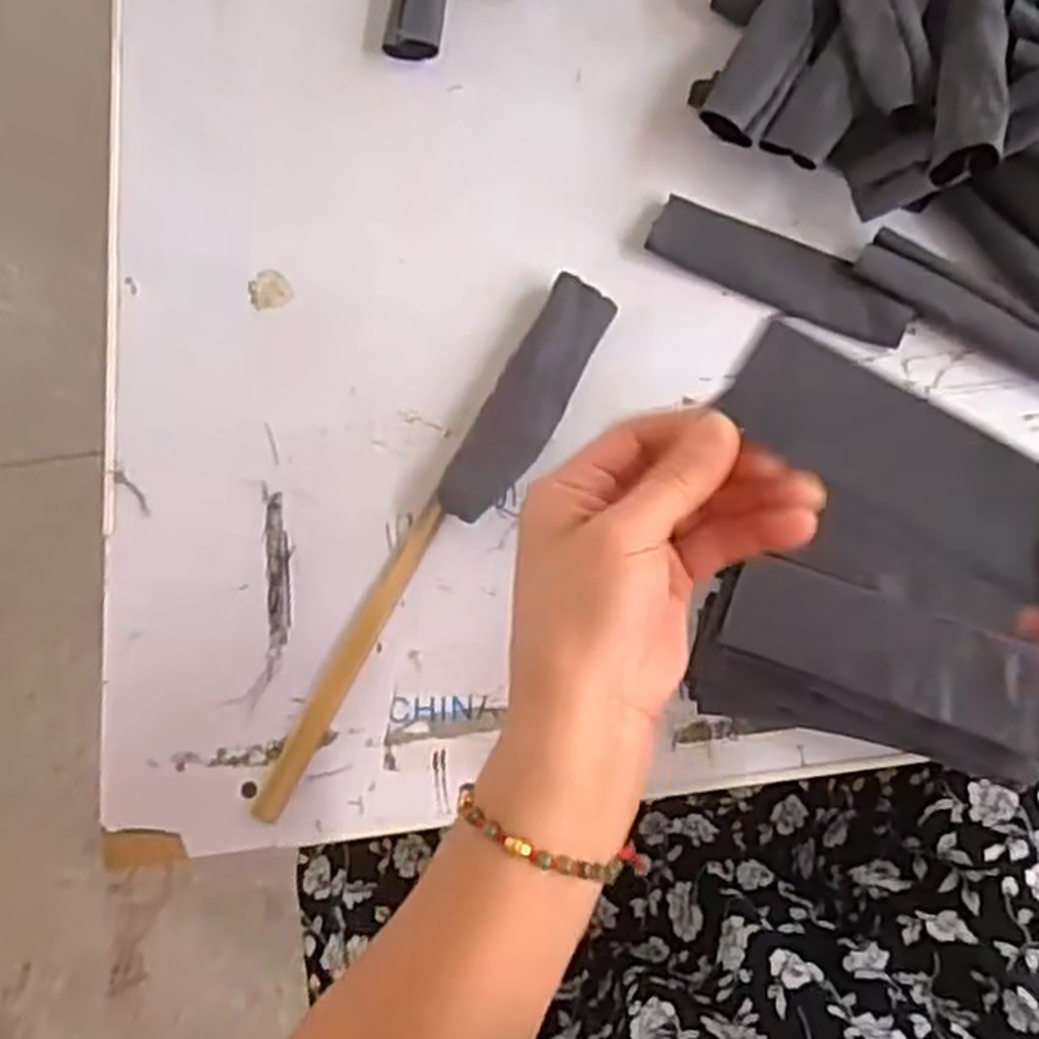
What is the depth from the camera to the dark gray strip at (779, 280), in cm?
52.8
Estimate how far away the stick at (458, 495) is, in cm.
49.2
